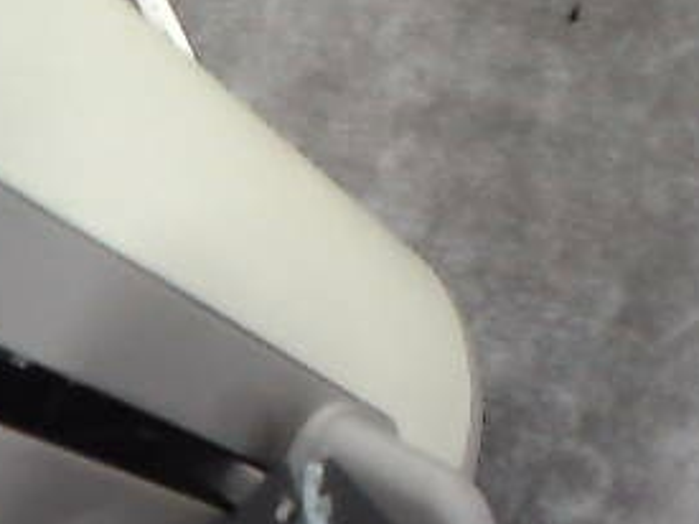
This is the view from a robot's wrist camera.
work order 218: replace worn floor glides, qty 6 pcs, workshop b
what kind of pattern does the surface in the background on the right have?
it has a blotchy, mottled grey look.
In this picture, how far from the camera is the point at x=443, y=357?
18.5 centimetres
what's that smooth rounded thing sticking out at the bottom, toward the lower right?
it looks like a grey tube or bar attached to the frame.
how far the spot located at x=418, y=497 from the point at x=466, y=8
14.4 centimetres
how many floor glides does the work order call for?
6 pcs
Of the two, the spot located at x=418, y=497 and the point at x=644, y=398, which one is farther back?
the point at x=644, y=398
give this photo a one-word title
underside
